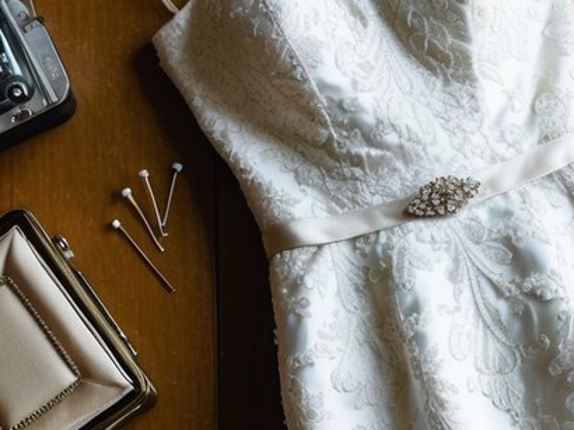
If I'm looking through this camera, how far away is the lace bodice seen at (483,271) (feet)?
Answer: 4.4 feet.
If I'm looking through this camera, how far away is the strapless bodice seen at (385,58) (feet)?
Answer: 4.4 feet.
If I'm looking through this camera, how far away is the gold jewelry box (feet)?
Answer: 4.5 feet.
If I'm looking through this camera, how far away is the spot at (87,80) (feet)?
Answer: 4.8 feet.
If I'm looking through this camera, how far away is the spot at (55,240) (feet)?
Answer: 4.7 feet.
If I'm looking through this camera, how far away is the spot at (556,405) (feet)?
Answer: 4.3 feet.
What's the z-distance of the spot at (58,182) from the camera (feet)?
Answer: 4.8 feet.
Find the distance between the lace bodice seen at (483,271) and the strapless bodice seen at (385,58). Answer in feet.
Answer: 0.7 feet.
